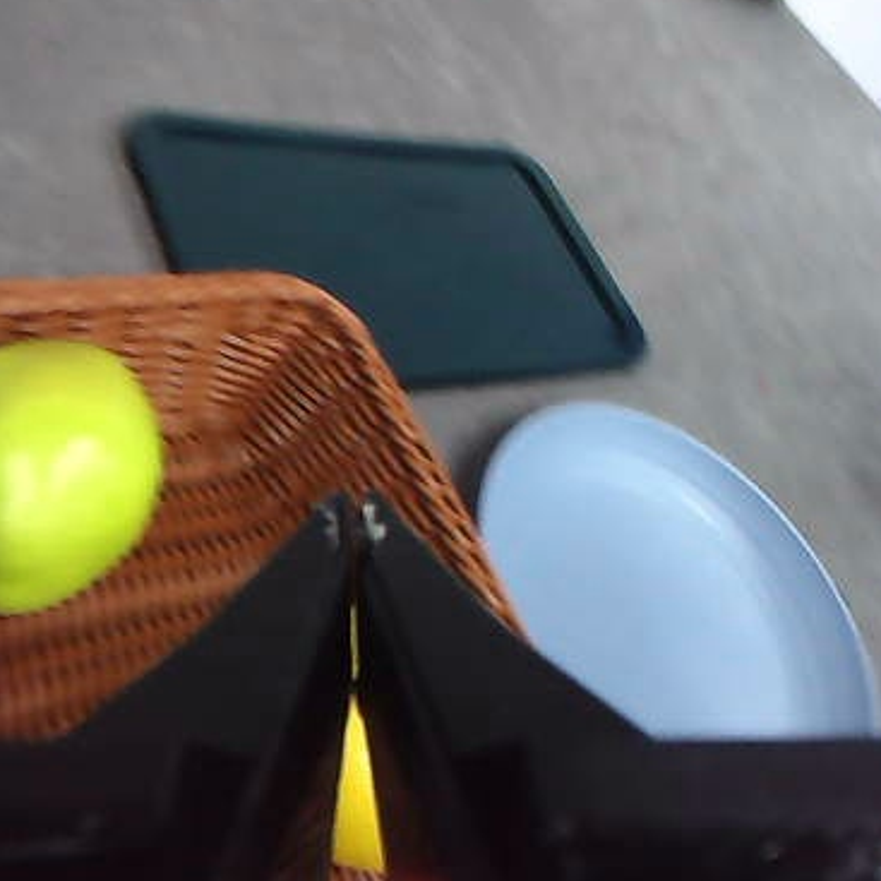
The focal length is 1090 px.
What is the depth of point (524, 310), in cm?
57.0
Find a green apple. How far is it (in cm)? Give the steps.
Position in the image: (30, 459)
Opposite edges: (26, 342), (26, 610)
Size in pixels = 610 - 342 = 268 px
True size ≈ 7.4 cm
Depth = focal length · true size / size in pixels = 1090 · 7.4 / 268 = 30.1 cm
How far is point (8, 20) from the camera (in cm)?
52.6
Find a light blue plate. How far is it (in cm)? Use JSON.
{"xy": [663, 584], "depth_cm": 49.2}
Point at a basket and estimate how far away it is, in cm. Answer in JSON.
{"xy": [284, 411], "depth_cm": 41.2}
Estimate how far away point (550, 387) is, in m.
0.54
